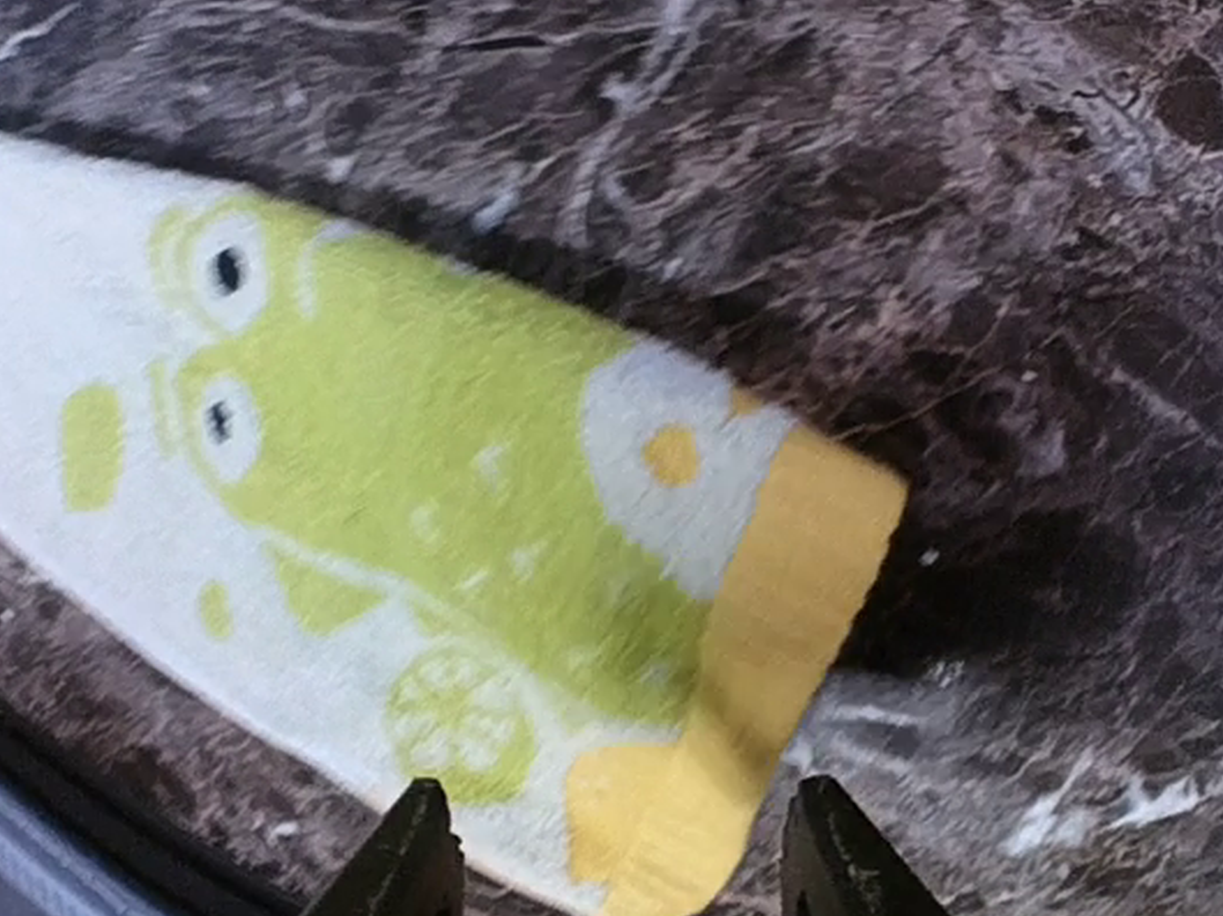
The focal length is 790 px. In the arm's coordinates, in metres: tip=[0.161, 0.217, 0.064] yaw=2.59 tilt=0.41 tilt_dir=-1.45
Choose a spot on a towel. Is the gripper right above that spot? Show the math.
Towel: at (438, 523)
Where the gripper would land: (674, 704)
Offset right in the picture ≈ -0.046 m
Offset up in the picture ≈ 0.027 m
Picture right, in the arm's axes = (cos(yaw), sin(yaw)) = (cos(2.59), sin(2.59)) = (-0.852, 0.524)
Picture up, in the arm's axes = (-sin(yaw), cos(yaw)) = (-0.524, -0.852)
Move = offset right × picture right + offset up × picture up = -0.046 × (-0.852, 0.524) + 0.027 × (-0.524, -0.852) = (0.025, -0.047) m
New position = tip + move = (0.161, 0.217) + (0.025, -0.047) = (0.186, 0.170) m
Length of the move = √(0.025² + (-0.047)²) = 0.053 m
Lined up (within 0.02 m)? 0.053 ≥ 0.02, so no
